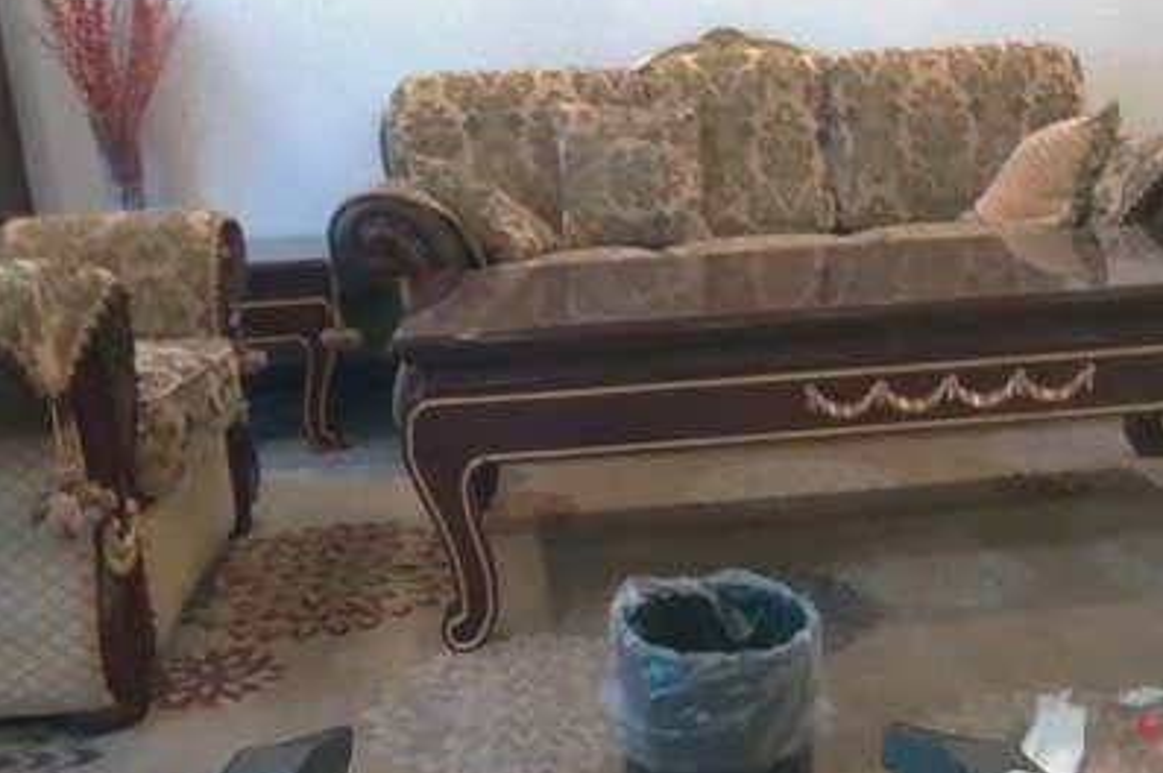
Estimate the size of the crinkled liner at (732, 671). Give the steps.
Real span ≈ 21.3 cm
Endpoints: (616, 671), (818, 671)
Span in pixels = 818 - 616 = 202 px
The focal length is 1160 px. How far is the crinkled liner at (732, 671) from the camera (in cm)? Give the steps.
Distance = focal length * real span / span in pixels = 1160 * 21.3 / 202 = 122.3 cm
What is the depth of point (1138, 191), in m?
2.879
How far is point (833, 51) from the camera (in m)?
3.622
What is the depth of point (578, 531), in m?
2.369
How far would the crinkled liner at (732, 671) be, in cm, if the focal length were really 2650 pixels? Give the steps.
Distance = focal length * real span / span in pixels = 2650 * 21.3 / 202 = 279.4 cm
